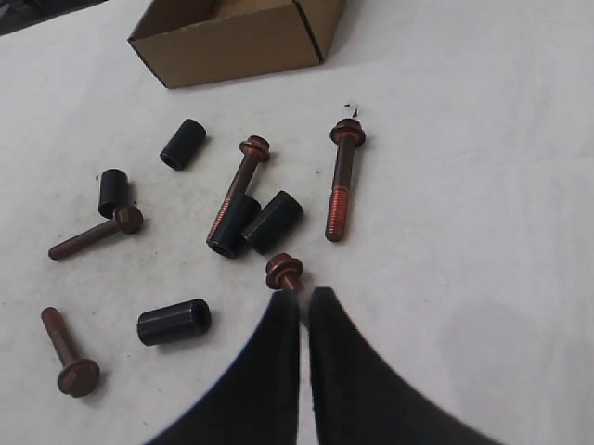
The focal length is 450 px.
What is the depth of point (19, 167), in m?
0.405
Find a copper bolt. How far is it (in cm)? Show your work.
Position in the image: (283, 269)
Edge pixels: (266, 272), (302, 272)
Apparent size = 302 − 266 = 36 px
Actual size ≈ 1.8 cm
Distance = focal length × actual size ÷ apparent size = 450 × 1.8 ÷ 36 = 22.5 cm
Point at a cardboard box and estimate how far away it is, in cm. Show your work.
Position in the image: (192, 42)
Edge pixels: (130, 44), (330, 44)
Apparent size = 330 − 130 = 200 px
Actual size ≈ 15.3 cm
Distance = focal length × actual size ÷ apparent size = 450 × 15.3 ÷ 200 = 34.4 cm
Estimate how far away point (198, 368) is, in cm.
22.4
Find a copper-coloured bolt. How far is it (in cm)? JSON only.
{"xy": [347, 134], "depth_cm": 26.6}
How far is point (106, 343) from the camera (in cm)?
25.4
